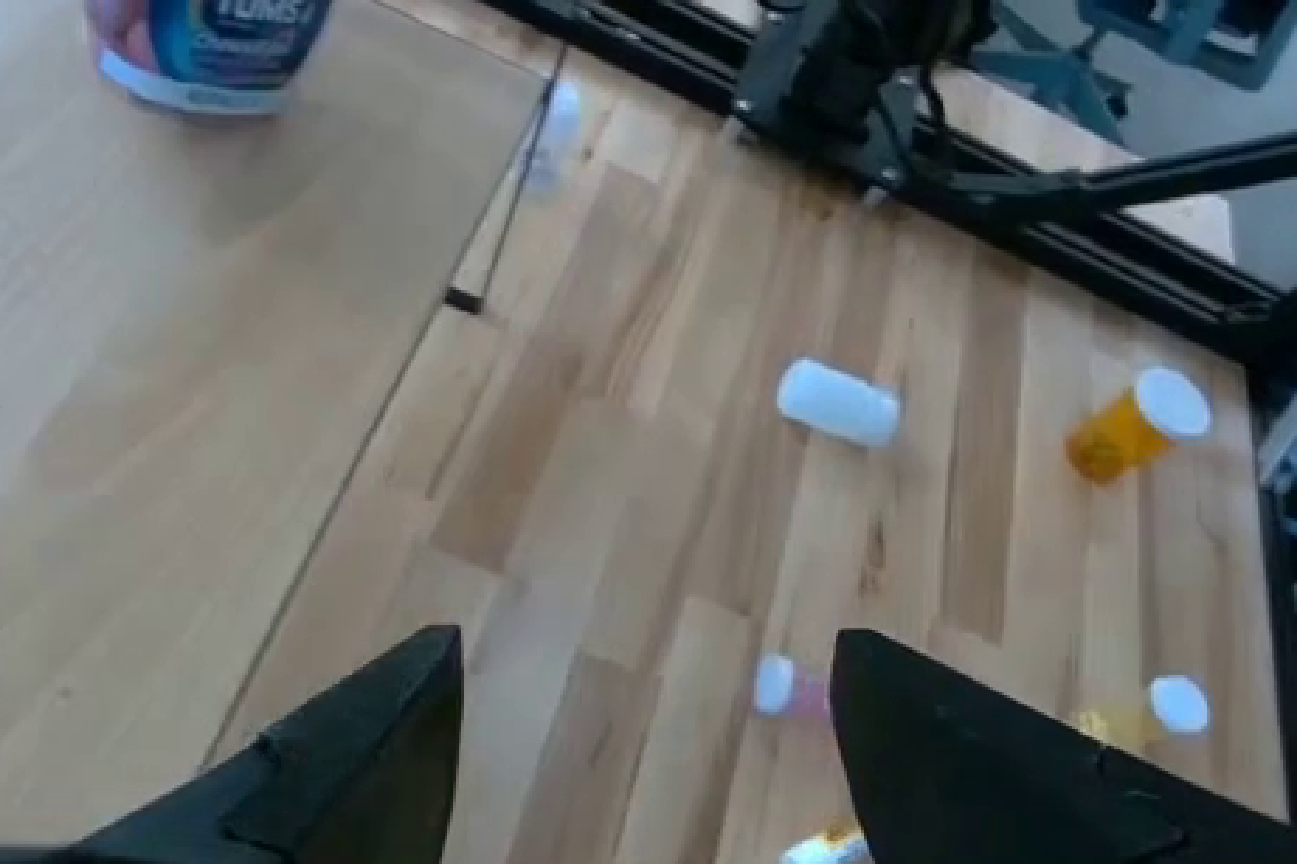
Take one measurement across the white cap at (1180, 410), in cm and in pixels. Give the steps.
Actual size ~ 4.6 cm
Edge pixels: (1138, 378), (1205, 429)
Size in the image = sqrt((1205 - 1138)**2 + (429 - 378)**2) = 84 px
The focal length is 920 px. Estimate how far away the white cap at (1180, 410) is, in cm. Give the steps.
Depth = focal length * actual size / size in the image = 920 * 4.6 / 84 = 50.4 cm
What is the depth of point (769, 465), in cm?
49.8
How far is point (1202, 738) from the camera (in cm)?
49.8
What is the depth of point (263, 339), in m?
0.278
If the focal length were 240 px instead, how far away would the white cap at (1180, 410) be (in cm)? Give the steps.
Depth = focal length * actual size / size in the image = 240 * 4.6 / 84 = 13.1 cm
